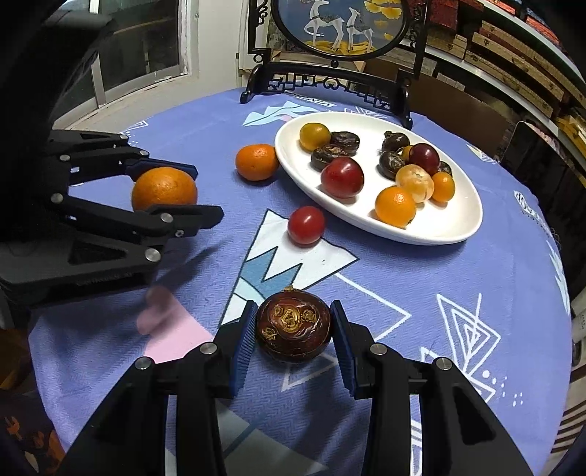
> What distance is there between point [322, 257] and point [230, 68]?
(A) 4325 millimeters
(B) 904 millimeters
(C) 2567 millimeters
(D) 1523 millimeters
(D)
> How far apart are point [276, 259] and point [344, 406] in real space, point to point?
(A) 222 millimeters
(B) 113 millimeters
(B)
> what is the distance from camera to point [167, 74] minus the distance to point [344, 406]
(A) 76 millimeters
(B) 350 millimeters
(C) 163 millimeters
(D) 754 millimeters
(D)
